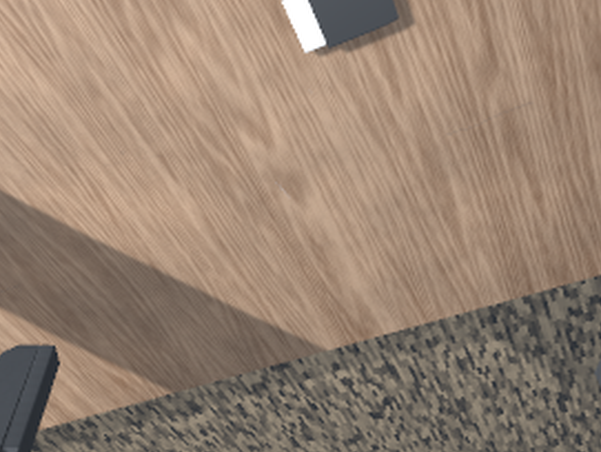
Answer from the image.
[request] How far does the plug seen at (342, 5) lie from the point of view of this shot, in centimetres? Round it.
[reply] 29
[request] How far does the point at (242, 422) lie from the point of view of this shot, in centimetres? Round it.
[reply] 167
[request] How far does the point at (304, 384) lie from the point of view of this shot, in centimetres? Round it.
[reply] 157
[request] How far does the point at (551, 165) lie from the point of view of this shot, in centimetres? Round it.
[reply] 36
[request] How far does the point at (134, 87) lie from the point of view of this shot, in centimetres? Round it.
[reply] 32
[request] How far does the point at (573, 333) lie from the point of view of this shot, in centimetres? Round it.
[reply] 146
